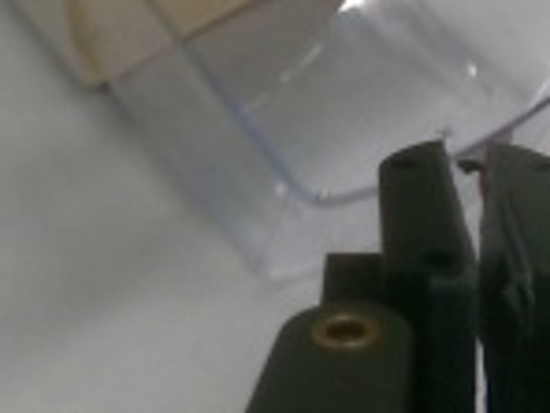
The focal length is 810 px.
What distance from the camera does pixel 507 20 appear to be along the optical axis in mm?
269

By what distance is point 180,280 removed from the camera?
0.710 ft

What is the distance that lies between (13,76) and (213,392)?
11.3cm

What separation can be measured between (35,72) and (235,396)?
0.116 m

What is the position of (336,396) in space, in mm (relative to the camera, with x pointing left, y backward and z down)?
(-5, -71, 17)

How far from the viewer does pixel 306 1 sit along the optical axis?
0.273 m

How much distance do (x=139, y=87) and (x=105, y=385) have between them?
75 mm

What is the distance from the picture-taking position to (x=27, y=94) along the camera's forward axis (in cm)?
24.8

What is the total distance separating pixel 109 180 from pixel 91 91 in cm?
3.2

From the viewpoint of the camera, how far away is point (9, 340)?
0.206m

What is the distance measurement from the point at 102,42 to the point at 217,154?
5.4cm

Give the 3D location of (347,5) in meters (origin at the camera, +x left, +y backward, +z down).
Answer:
(-0.025, -0.273, -0.065)

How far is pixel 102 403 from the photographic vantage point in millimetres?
198

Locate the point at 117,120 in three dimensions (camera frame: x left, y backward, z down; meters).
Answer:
(0.044, -0.245, -0.024)

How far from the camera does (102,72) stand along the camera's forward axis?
9.04 inches

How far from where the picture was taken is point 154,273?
218 mm

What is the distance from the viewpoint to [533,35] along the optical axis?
263 millimetres

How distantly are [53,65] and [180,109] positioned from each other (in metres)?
0.077
